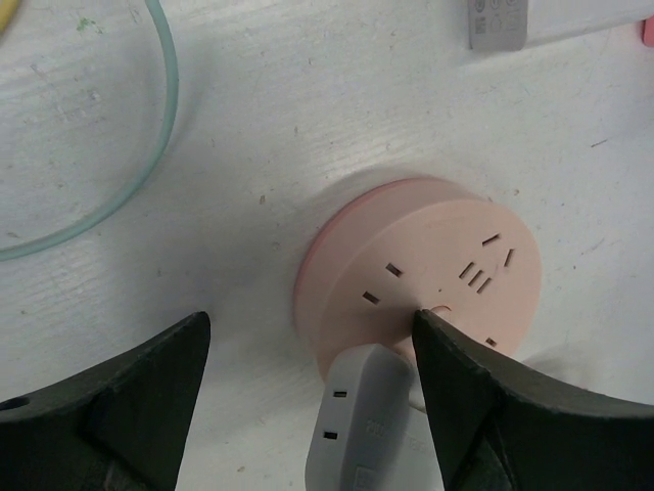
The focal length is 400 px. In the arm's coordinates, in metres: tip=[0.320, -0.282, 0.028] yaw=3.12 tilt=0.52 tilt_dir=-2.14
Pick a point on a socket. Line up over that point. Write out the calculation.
Socket: at (416, 244)
Where the gripper would land: (311, 314)
Gap right in the picture ≈ 0.032 m
Gap up in the picture ≈ 0.029 m
Picture right, in the arm's axes = (cos(yaw), sin(yaw)) = (cos(3.12), sin(3.12)) = (-1.000, 0.022)
Picture up, in the arm's axes = (-sin(yaw), cos(yaw)) = (-0.022, -1.000)
Move = gap right × picture right + gap up × picture up = 0.032 × (-1.000, 0.022) + 0.029 × (-0.022, -1.000) = (-0.033, -0.028) m
Target = tip + move = (0.320, -0.282) + (-0.033, -0.028) = (0.287, -0.310) m
Distance to move = √((-0.033)² + (-0.028)²) = 0.043 m
Already lined up (within 0.02 m)? 0.043 ≥ 0.02, so no
